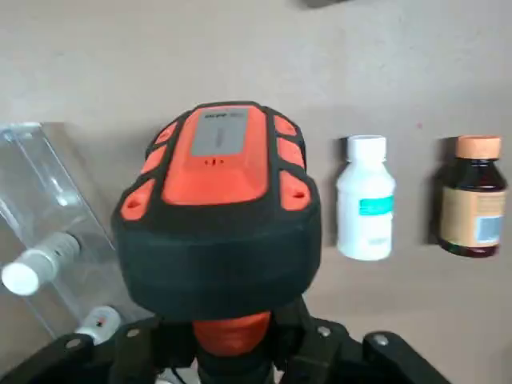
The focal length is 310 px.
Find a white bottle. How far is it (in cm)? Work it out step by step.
Position in the image: (366, 205)
Endpoints: (366, 135), (366, 260)
Apparent size = 260 - 135 = 125 px
True size ≈ 10.0 cm
Distance from the camera = focal length · true size / apparent size = 310 · 10.0 / 125 = 24.8 cm
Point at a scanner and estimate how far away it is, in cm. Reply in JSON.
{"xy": [214, 168], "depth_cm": 9.2}
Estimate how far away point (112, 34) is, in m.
0.24
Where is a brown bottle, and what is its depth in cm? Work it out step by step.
Position in the image: (474, 200)
Endpoints: (469, 256), (479, 136)
Apparent size = √((479 - 469)² + (256 - 136)²) = 120 px
True size ≈ 9.9 cm
Distance from the camera = focal length · true size / apparent size = 310 · 9.9 / 120 = 25.6 cm
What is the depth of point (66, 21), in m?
0.23
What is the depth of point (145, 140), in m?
0.26
